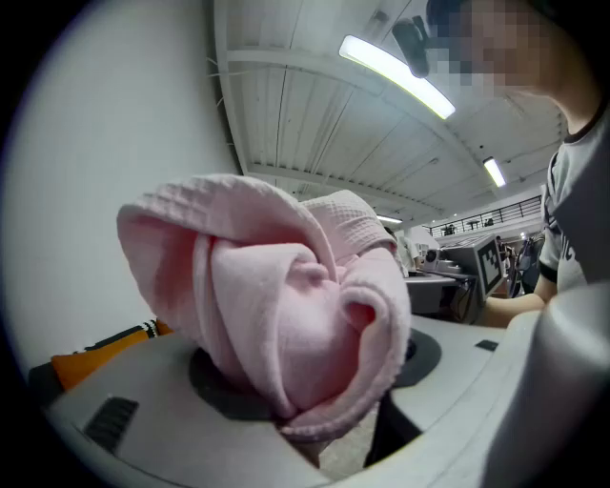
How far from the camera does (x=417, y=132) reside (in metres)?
1.365

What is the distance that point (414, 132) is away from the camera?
139.7cm

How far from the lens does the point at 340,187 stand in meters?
2.674

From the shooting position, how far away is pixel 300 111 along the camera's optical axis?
1328mm

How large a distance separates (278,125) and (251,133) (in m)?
0.420

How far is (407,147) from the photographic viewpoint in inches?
66.20

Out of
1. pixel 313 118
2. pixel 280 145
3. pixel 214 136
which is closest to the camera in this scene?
pixel 214 136

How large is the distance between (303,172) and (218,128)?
1.589m

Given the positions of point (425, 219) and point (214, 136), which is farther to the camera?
point (425, 219)

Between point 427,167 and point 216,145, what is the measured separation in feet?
10.629

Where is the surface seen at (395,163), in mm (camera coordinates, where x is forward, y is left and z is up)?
(2088, -1430, 1340)

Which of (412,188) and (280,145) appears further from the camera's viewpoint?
(412,188)

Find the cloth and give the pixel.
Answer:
[285, 306]

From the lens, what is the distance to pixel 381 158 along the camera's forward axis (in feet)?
6.656

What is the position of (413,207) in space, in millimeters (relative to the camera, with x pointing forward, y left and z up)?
(3188, -2599, 874)

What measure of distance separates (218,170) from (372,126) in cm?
202.3

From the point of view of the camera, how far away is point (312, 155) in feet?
6.965

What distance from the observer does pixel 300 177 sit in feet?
8.191
